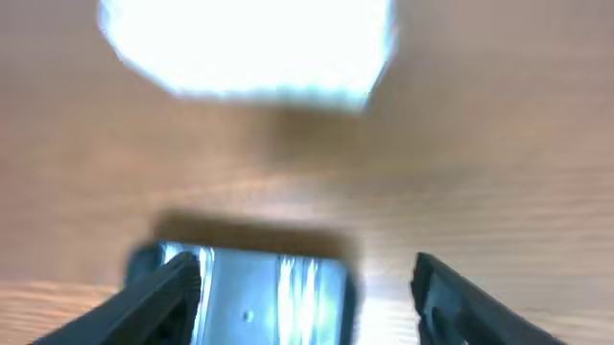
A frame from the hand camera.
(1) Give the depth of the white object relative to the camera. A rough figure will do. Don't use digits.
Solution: two hundred thirty-five millimetres
